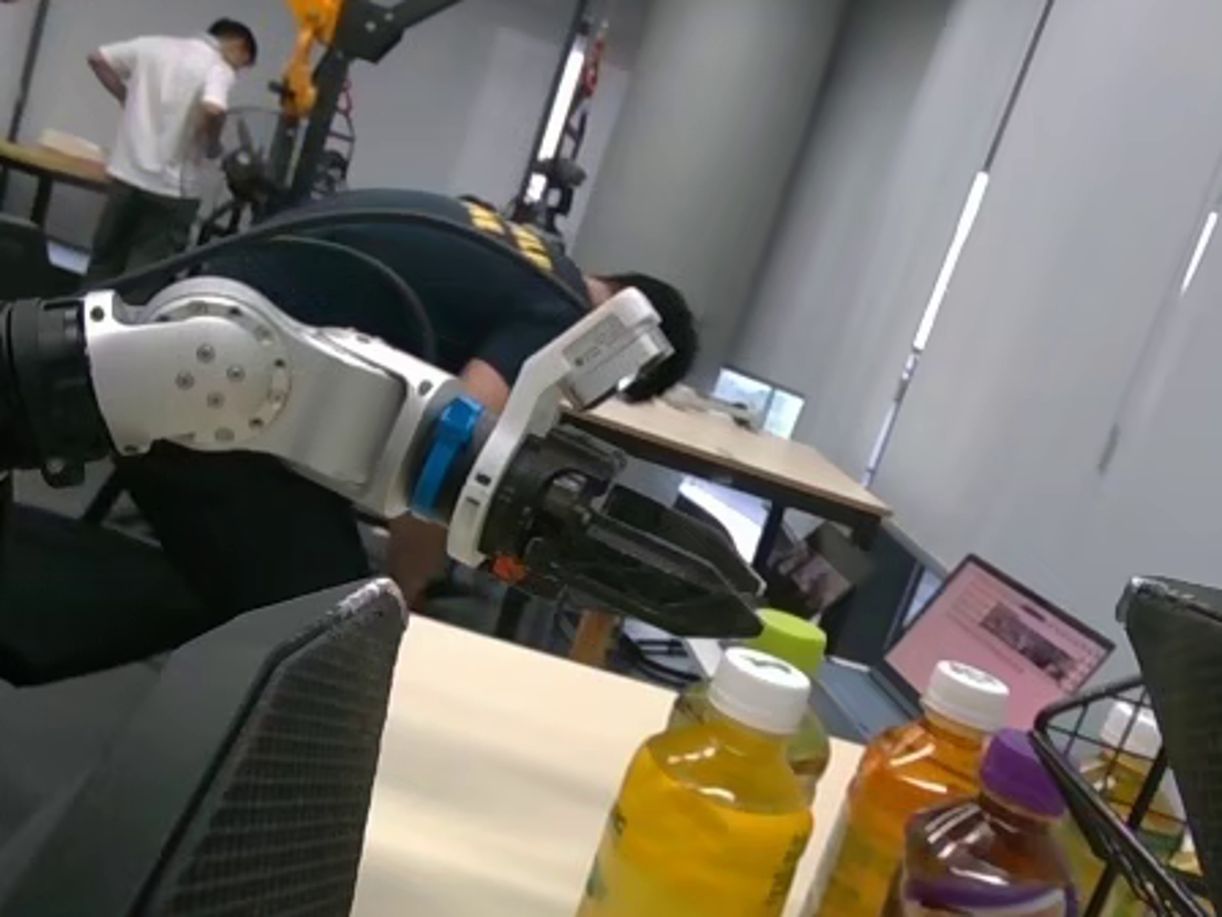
Question: Reading this photo left to right like a line of text, which comes first, the white cap @ [759, 691] or the laptop?
Answer: the white cap

Question: Starting at the laptop in the picture, which horizontal direction leads toward the yellow bottle @ [705, 836], left or right?
Answer: left

Question: Relative to the laptop, does the yellow bottle @ [705, 836] belong to the foreground or the background of the shot?
Answer: the foreground

